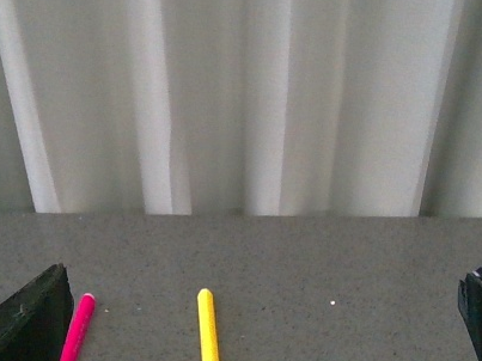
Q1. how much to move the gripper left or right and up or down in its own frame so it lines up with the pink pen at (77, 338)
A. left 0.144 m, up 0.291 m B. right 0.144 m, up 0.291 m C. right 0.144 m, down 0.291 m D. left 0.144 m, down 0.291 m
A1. D.

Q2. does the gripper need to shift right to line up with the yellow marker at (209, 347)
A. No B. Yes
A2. A.

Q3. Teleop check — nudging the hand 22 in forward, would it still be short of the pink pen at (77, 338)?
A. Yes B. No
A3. B.

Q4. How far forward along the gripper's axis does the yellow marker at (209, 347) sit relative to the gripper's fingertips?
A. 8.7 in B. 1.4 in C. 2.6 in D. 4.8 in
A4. A.

